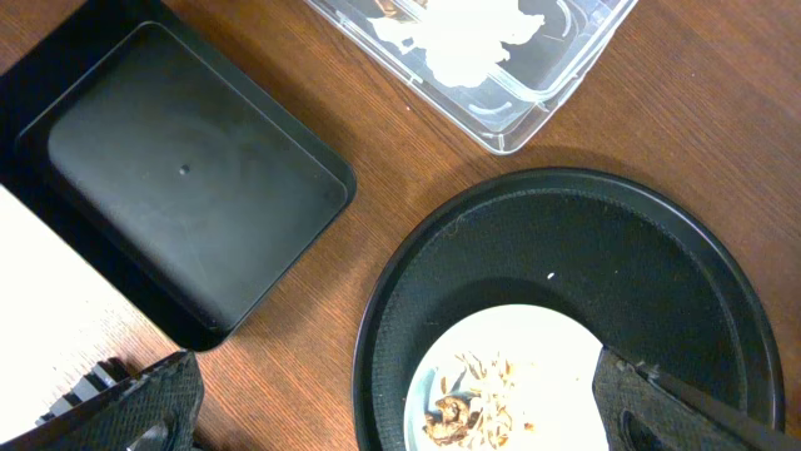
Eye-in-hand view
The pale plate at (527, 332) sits 278 millimeters from the gripper's fingertips.
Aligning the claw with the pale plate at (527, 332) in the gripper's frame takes 107 millimeters to the right and 161 millimeters down.
